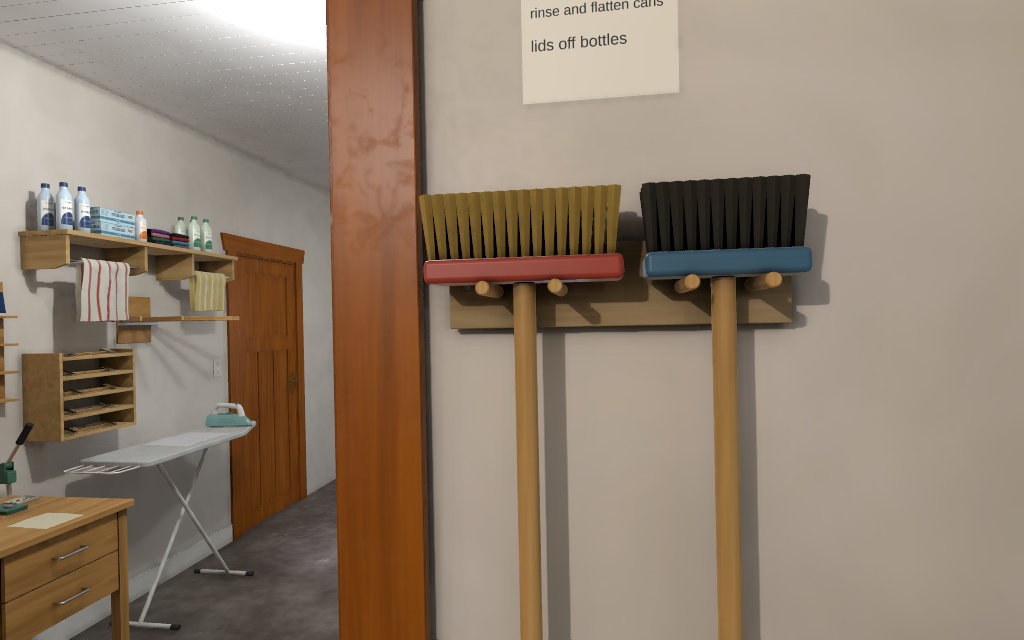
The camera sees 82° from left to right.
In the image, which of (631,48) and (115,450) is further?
(115,450)

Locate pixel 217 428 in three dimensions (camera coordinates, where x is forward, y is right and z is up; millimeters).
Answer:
(3627, -1800, -663)

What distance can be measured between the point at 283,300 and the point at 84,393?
2.162 m

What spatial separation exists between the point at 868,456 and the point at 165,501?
392.1 centimetres

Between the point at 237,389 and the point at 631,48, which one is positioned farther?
the point at 237,389

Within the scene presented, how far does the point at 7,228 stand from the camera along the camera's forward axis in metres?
2.633

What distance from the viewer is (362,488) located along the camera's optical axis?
67.6 cm

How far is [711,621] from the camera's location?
2.092 ft

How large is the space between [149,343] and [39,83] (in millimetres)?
1412

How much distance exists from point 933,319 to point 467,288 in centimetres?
48.1

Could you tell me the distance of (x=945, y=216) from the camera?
0.601 meters

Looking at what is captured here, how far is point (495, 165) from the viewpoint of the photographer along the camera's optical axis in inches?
26.45

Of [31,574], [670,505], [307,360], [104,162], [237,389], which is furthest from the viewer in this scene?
[307,360]

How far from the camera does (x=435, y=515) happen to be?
0.684 metres

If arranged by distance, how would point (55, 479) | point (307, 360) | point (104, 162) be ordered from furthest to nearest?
1. point (307, 360)
2. point (104, 162)
3. point (55, 479)

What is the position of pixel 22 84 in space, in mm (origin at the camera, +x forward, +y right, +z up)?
(2715, -2240, 1078)

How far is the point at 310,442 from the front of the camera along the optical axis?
5281 mm

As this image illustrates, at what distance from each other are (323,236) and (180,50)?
291.8cm

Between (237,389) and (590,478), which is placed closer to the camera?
(590,478)

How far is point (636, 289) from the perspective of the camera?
62.9 centimetres

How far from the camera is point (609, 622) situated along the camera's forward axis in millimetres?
654

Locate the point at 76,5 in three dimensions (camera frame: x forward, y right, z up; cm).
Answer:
(233.6, -171.5, 123.9)

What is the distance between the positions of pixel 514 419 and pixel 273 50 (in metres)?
2.727
